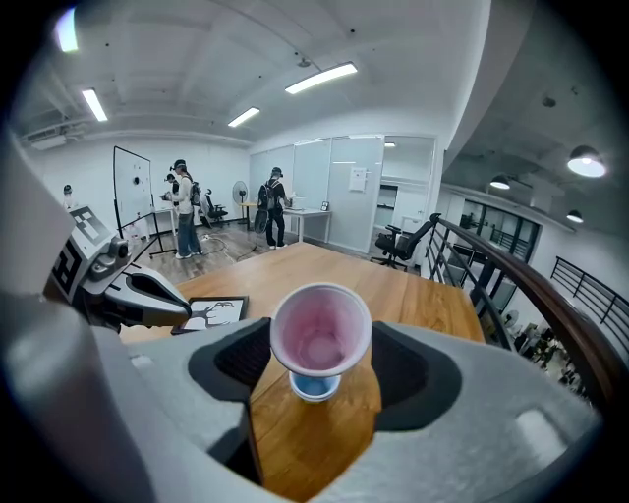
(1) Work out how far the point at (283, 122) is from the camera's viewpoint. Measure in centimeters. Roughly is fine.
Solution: 346 centimeters.
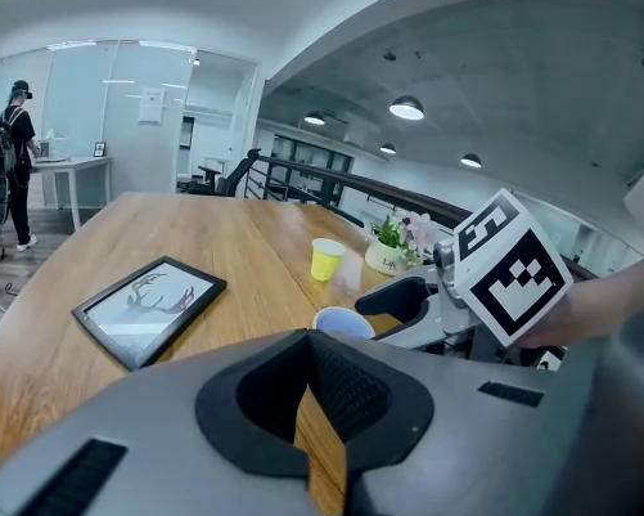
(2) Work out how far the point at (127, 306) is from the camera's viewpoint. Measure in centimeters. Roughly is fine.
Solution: 20 centimeters.
